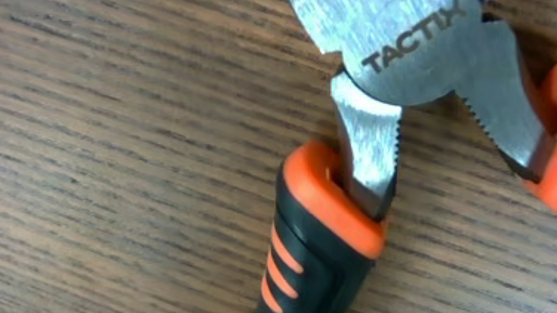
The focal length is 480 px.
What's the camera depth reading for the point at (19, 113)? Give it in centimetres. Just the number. 8.8
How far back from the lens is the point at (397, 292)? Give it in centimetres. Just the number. 8.7
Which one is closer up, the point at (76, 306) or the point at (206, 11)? point at (206, 11)
